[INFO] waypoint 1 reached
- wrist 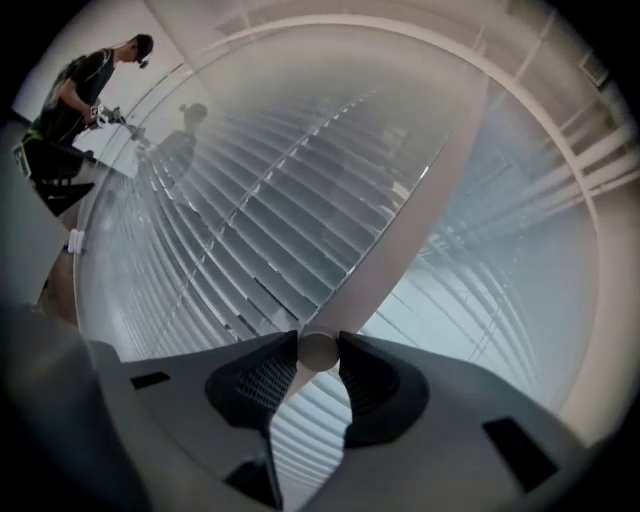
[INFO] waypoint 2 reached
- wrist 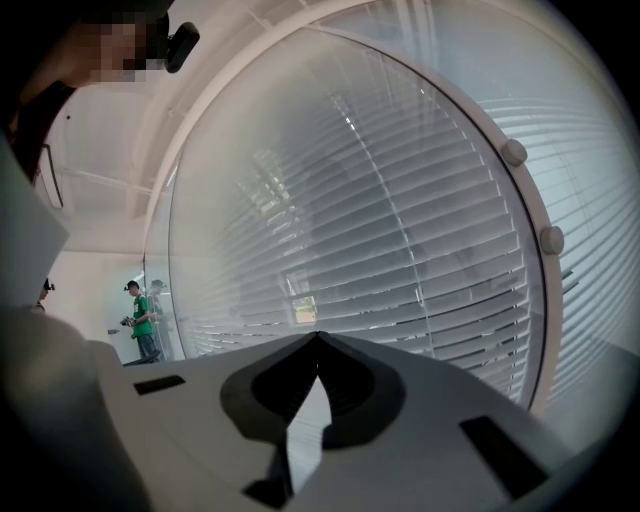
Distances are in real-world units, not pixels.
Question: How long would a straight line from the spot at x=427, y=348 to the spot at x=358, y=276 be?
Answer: 0.132m

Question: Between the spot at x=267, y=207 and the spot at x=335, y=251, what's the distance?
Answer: 0.172m

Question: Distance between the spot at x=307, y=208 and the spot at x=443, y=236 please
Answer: 0.202m

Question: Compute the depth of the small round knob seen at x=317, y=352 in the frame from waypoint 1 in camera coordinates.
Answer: 0.097m

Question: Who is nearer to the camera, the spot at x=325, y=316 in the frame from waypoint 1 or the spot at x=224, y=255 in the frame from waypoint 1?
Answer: the spot at x=325, y=316 in the frame from waypoint 1

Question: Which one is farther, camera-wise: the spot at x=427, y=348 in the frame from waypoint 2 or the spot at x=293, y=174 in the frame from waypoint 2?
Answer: the spot at x=293, y=174 in the frame from waypoint 2

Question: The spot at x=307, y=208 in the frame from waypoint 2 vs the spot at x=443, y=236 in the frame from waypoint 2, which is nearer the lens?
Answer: the spot at x=443, y=236 in the frame from waypoint 2

